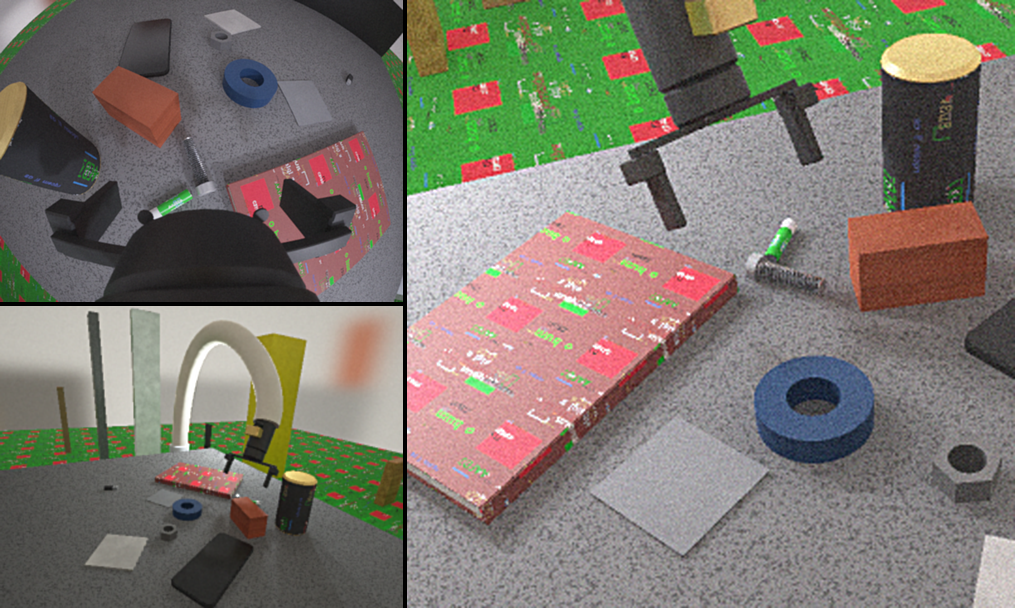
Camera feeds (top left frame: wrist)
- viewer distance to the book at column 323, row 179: 162 mm
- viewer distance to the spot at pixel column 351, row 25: 330 mm
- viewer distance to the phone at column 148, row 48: 225 mm
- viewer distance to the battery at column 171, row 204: 154 mm
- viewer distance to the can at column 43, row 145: 85 mm
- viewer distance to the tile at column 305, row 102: 212 mm
